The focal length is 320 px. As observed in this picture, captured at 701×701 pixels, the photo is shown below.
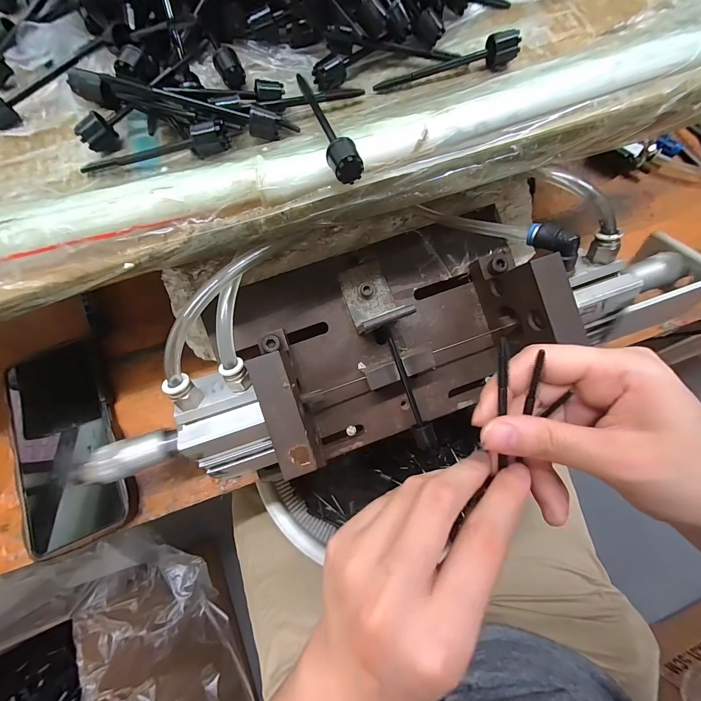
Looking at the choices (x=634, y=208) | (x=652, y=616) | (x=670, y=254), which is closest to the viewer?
(x=670, y=254)

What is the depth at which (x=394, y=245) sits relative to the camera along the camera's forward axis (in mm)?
251

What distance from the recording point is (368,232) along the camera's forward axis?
0.879 ft

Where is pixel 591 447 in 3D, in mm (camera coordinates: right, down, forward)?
(103, 41, 136)

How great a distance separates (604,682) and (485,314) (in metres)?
0.342

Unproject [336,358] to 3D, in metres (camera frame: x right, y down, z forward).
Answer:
(-0.010, 0.006, 0.247)

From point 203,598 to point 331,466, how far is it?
1.341 ft

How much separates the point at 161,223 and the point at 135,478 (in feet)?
0.700

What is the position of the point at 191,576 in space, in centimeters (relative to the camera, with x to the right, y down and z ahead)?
(-25.5, 36.4, 51.3)

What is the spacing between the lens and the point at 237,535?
0.465 meters

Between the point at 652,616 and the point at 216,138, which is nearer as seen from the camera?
the point at 216,138

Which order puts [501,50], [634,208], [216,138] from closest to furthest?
1. [216,138]
2. [501,50]
3. [634,208]

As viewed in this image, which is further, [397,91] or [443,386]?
[443,386]

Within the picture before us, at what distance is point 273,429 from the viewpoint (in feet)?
0.580

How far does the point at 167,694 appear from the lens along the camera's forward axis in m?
0.465

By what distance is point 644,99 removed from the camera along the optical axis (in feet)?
0.597

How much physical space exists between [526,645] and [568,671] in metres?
0.032

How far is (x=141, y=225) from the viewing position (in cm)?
16.2

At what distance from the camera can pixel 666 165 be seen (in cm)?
34.0

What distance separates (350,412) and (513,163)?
7.70 inches

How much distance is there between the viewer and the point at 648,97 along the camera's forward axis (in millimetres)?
182

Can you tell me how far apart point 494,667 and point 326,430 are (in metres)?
0.245

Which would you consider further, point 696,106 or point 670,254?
point 670,254
